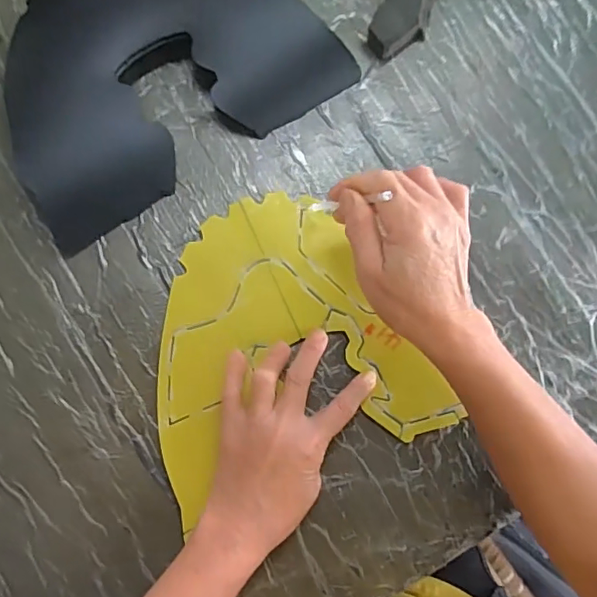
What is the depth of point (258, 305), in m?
0.399
